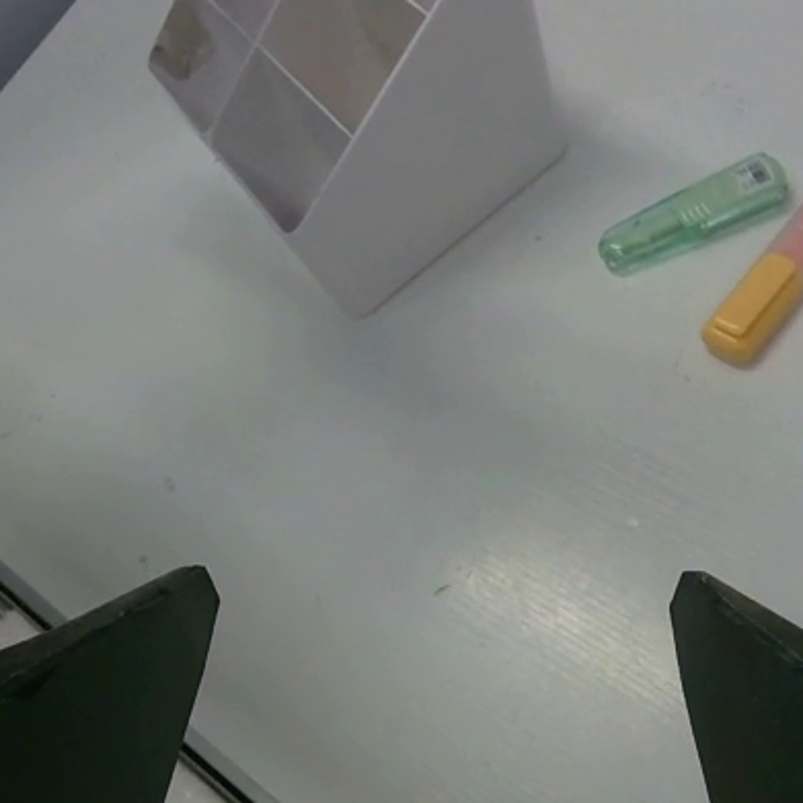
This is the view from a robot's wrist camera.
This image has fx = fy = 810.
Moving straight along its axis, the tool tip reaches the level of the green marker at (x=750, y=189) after 9.7 inches.
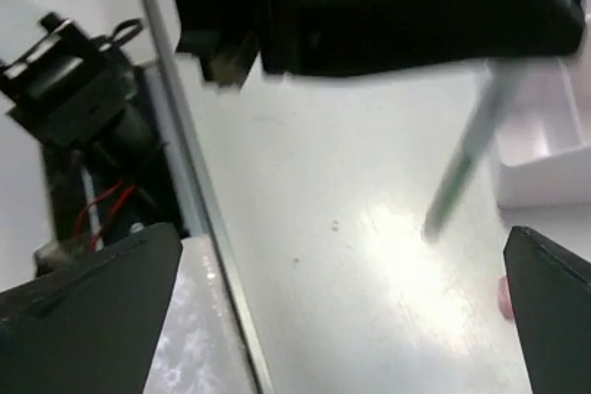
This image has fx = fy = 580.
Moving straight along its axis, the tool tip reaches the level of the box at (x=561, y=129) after 7.9 inches.
